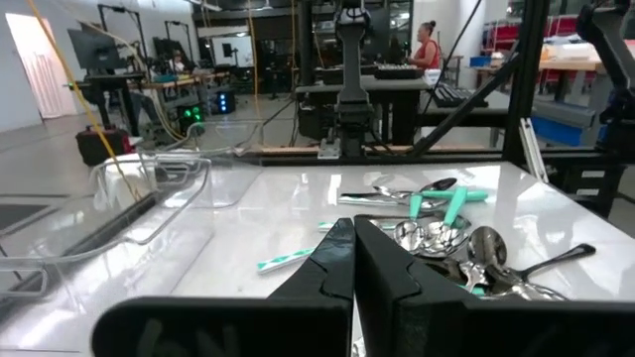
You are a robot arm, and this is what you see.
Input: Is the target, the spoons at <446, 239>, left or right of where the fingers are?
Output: right
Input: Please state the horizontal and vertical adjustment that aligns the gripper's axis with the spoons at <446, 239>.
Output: right: 16.1 centimetres and down: 16.7 centimetres
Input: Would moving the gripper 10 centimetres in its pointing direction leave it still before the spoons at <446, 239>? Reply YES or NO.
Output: YES
